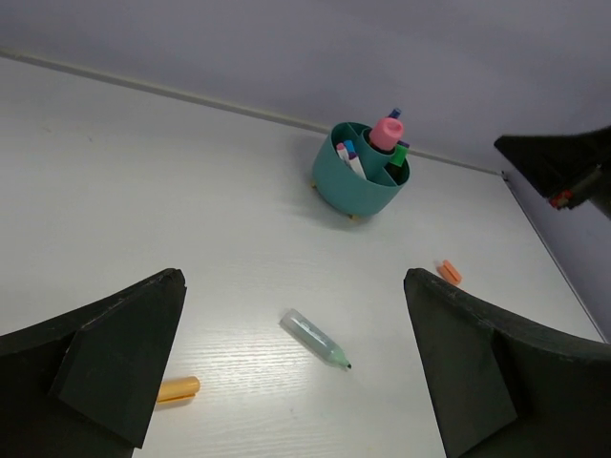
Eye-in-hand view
fingertips to the green marker at (x=293, y=322) ... 32.5 centimeters
